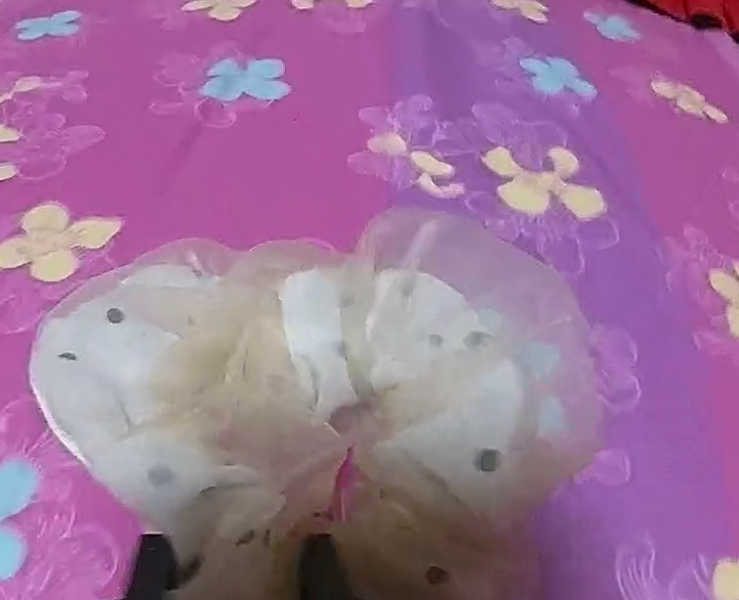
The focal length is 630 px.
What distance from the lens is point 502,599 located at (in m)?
0.13

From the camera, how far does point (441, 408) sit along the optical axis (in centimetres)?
11.5

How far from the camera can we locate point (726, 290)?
0.687ft

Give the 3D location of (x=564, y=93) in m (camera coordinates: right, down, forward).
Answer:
(0.095, -0.098, 0.279)

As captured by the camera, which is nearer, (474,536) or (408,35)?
(474,536)

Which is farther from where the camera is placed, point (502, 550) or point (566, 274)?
point (566, 274)

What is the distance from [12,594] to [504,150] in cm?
22.0

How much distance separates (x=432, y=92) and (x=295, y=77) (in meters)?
0.06

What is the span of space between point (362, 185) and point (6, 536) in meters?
0.15

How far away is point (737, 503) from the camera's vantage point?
154 mm

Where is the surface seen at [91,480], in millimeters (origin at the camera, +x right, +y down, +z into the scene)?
(-65, 42, 134)

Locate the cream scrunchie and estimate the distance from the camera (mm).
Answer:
(319, 367), 123 mm

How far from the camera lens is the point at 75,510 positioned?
0.423ft

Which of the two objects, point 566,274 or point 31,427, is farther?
point 566,274

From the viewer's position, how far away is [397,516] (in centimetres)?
11.5

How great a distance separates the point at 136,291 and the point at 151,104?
0.13 metres

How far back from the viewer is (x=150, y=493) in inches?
4.43

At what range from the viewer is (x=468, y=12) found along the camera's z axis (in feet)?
1.07
